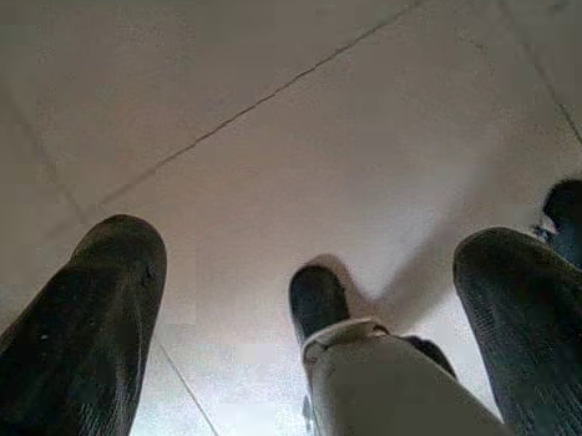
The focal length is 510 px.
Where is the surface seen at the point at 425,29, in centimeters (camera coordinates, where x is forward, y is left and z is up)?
(60.4, -15.9, 22.4)

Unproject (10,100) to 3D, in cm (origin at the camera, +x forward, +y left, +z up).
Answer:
(66.5, 37.4, 15.7)

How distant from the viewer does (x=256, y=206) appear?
0.646m

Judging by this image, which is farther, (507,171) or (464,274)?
(507,171)

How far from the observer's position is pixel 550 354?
0.236ft

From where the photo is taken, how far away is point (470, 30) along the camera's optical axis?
601 mm

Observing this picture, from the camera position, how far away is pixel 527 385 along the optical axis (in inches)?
3.03

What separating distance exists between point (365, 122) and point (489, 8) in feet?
0.632

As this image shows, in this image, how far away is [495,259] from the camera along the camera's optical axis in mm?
91

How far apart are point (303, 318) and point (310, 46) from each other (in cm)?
33.0

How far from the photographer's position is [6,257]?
69.1 centimetres

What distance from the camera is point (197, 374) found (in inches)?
26.81

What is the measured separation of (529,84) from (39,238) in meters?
0.656

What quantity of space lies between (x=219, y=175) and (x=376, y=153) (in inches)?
7.79

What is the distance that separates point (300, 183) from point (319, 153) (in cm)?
4.4

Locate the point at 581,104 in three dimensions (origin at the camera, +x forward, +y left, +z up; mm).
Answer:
(601, -340, 134)

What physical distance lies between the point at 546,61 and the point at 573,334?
2.047ft

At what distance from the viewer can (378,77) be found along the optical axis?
0.614 m

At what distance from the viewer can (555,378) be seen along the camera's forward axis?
2.77 inches

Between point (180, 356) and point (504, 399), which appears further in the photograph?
point (180, 356)

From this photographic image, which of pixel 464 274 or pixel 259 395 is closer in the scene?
pixel 464 274
